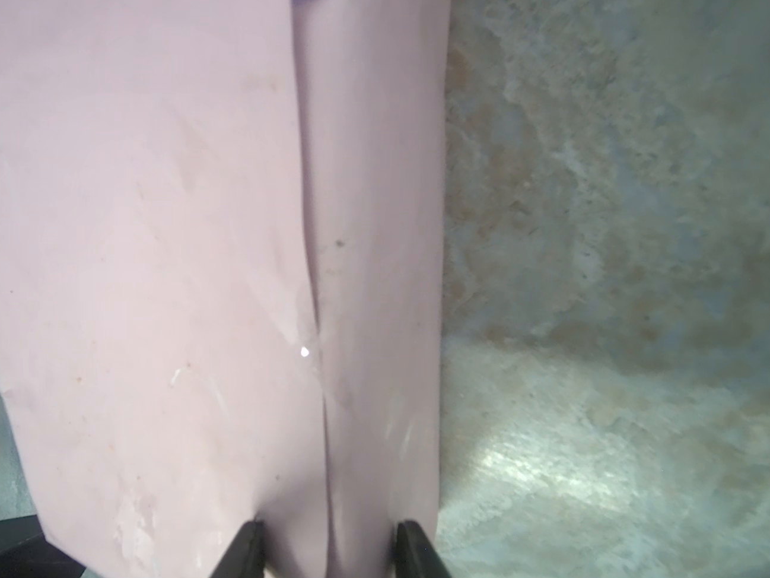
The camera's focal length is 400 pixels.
camera image wise should i go up or down to be aiming at the creased pale pink wrapping paper at x=133, y=153

up

If the end effector travels 2 inches straight along where it's pointed, does it stop short of the creased pale pink wrapping paper at x=133, y=153? (Y/N)

N

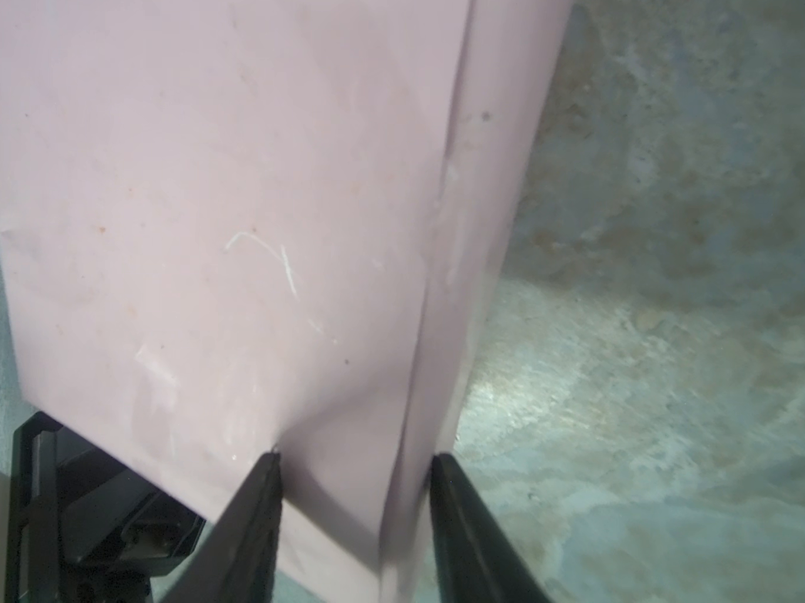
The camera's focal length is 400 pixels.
camera image wise should i go up or down to be aiming at the creased pale pink wrapping paper at x=260, y=80

up

